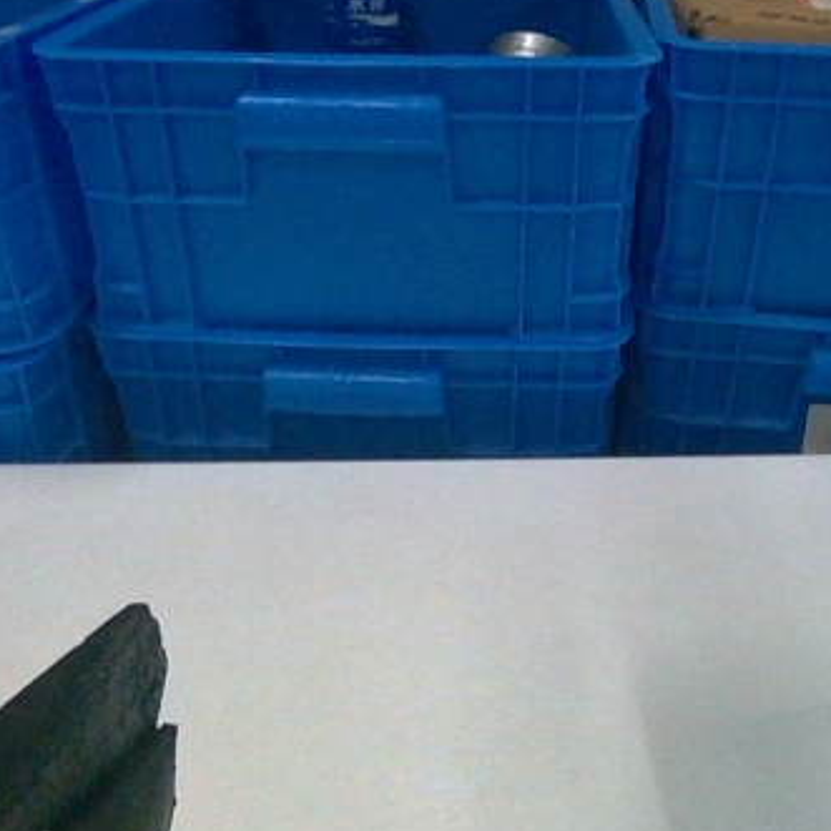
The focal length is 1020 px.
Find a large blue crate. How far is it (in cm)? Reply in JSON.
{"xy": [438, 187], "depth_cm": 53.2}
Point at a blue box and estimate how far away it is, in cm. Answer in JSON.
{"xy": [227, 395], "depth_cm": 60.0}
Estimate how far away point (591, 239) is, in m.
0.553
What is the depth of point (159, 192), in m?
0.536
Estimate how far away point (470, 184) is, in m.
0.532
